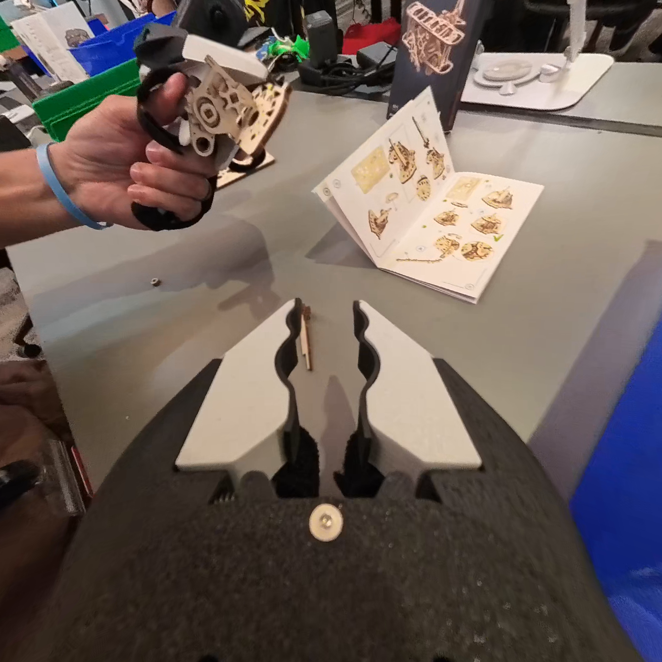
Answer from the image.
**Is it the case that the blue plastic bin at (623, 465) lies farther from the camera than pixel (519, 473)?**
yep

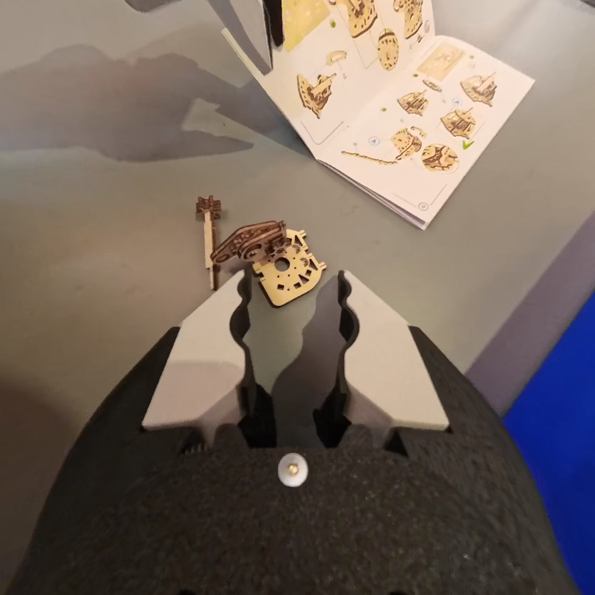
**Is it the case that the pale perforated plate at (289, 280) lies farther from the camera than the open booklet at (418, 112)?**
nope

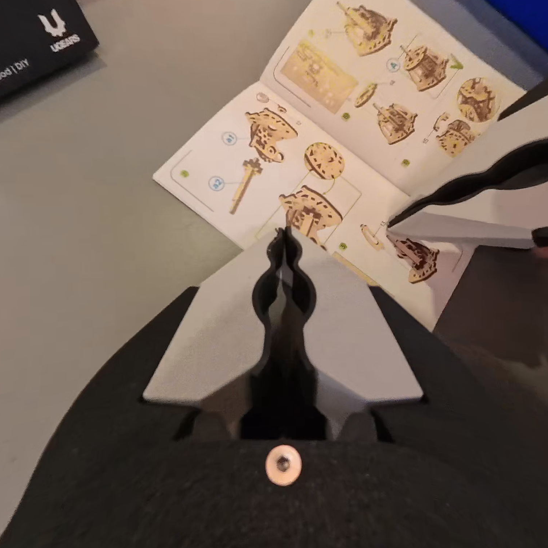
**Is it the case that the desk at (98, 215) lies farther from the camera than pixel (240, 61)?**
nope

